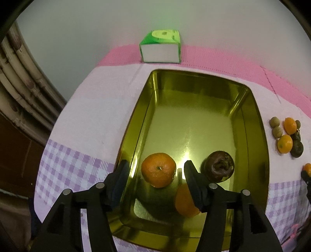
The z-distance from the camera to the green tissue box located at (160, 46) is 0.23 meters.
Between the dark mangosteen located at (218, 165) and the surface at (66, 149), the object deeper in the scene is the surface at (66, 149).
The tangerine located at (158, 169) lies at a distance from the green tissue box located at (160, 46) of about 0.26 meters.
